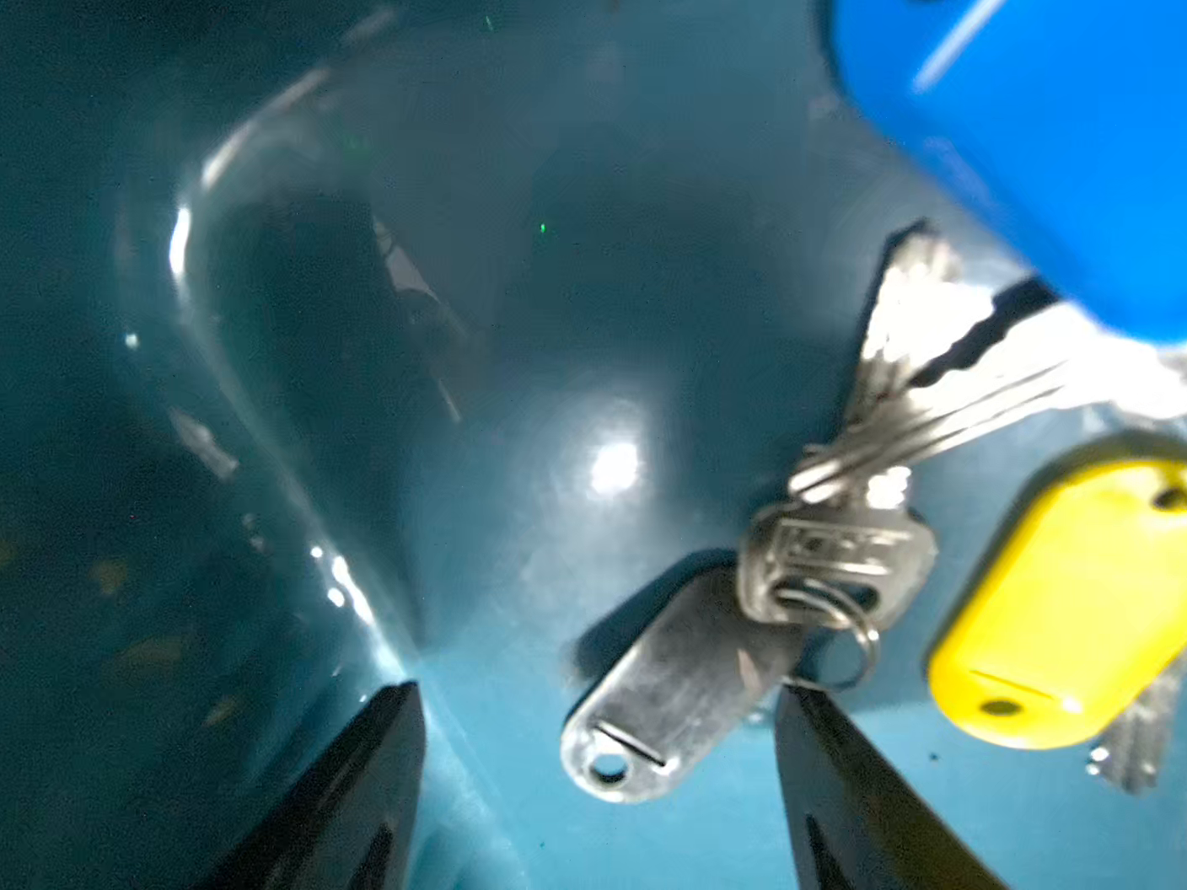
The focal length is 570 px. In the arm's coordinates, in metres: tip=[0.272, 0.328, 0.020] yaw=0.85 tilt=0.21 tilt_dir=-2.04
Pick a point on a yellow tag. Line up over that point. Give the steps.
Yellow tag: at (1084, 605)
Spot straight below the gripper: (621, 697)
Error right in the picture ≈ 0.059 m
Error up in the picture ≈ 0.032 m
Picture right, in the arm's axes = (cos(yaw), sin(yaw)) = (cos(0.85), sin(0.85)) = (0.660, 0.751)
Picture up, in the arm's axes = (-sin(yaw), cos(yaw)) = (-0.751, 0.660)
Move = error right × picture right + error up × picture up = 0.059 × (0.660, 0.751) + 0.032 × (-0.751, 0.660) = (0.015, 0.065) m
New position = tip + move = (0.272, 0.328) + (0.015, 0.065) = (0.287, 0.393) m
Length of the move = √(0.015² + 0.065²) = 0.067 m
Already lined up (within 0.02 m)? 0.067 ≥ 0.02, so no
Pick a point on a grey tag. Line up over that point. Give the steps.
Grey tag: at (663, 694)
Spot straight below the gripper: (621, 697)
Error right in the picture ≈ 0.007 m
Error up in the picture ≈ 0.003 m
Picture right, in the arm's axes = (cos(yaw), sin(yaw)) = (cos(0.85), sin(0.85)) = (0.660, 0.751)
Picture up, in the arm's axes = (-sin(yaw), cos(yaw)) = (-0.751, 0.660)
Move = error right × picture right + error up × picture up = 0.007 × (0.660, 0.751) + 0.003 × (-0.751, 0.660) = (0.002, 0.007) m
New position = tip + move = (0.272, 0.328) + (0.002, 0.007) = (0.274, 0.335) m
Length of the move = √(0.002² + 0.007²) = 0.007 m
Already lined up (within 0.02 m)? 0.007 < 0.02, so yes
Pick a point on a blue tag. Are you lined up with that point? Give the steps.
Blue tag: at (1101, 99)
Spot straight below the gripper: (621, 697)
Error right in the picture ≈ 0.040 m
Error up in the picture ≈ 0.087 m
Picture right, in the arm's axes = (cos(yaw), sin(yaw)) = (cos(0.85), sin(0.85)) = (0.660, 0.751)
Picture up, in the arm's axes = (-sin(yaw), cos(yaw)) = (-0.751, 0.660)
Move = error right × picture right + error up × picture up = 0.040 × (0.660, 0.751) + 0.087 × (-0.751, 0.660) = (-0.039, 0.087) m
New position = tip + move = (0.272, 0.328) + (-0.039, 0.087) = (0.233, 0.415) m
Length of the move = √((-0.039)² + 0.087²) = 0.095 m
Lined up (within 0.02 m)? 0.095 ≥ 0.02, so no
